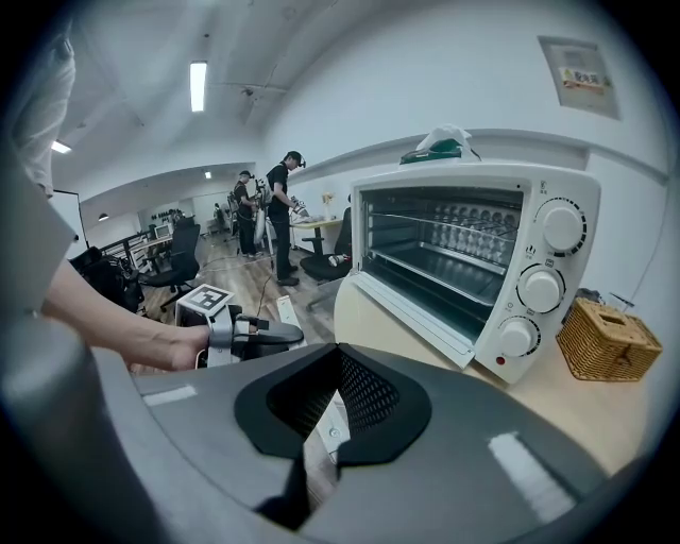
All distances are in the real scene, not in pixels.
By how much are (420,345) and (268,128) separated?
432.4cm

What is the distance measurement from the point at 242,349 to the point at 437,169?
1.170 ft

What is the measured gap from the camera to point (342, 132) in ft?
4.639

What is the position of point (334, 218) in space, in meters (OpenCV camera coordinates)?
(-0.082, -0.620, 1.994)

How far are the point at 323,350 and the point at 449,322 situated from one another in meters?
0.241

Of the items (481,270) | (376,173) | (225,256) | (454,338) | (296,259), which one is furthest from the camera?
(225,256)

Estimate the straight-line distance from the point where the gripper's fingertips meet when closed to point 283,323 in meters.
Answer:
0.153

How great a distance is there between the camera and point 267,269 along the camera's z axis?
244.4 centimetres

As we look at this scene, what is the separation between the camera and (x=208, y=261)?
286.4 cm

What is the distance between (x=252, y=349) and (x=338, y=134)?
6.600 ft

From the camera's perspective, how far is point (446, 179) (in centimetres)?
16.8

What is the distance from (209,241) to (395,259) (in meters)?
4.912

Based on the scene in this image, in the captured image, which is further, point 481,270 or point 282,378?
point 481,270

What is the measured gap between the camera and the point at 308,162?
2005mm

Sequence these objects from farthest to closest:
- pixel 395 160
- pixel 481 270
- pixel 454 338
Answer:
1. pixel 395 160
2. pixel 481 270
3. pixel 454 338

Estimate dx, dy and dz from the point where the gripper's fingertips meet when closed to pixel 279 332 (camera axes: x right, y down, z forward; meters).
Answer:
(-0.082, 0.043, 0.112)

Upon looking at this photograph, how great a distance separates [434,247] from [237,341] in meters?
0.523

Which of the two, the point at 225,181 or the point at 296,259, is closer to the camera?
the point at 296,259

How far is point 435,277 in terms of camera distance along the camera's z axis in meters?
0.259

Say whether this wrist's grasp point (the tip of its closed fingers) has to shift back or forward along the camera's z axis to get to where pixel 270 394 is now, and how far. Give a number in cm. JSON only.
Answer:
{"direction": "back", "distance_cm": 5.4}

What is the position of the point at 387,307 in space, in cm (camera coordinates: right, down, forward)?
(9.2, 8.0, 30.3)

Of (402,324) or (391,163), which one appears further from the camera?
(391,163)

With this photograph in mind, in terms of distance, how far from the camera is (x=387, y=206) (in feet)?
1.288

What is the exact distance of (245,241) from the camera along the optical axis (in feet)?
9.780

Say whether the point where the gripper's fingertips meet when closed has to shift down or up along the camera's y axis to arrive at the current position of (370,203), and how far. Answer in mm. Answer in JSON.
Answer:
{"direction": "up", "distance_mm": 207}

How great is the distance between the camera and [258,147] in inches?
119.32

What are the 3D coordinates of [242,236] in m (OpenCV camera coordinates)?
(-1.977, -0.618, 2.933)
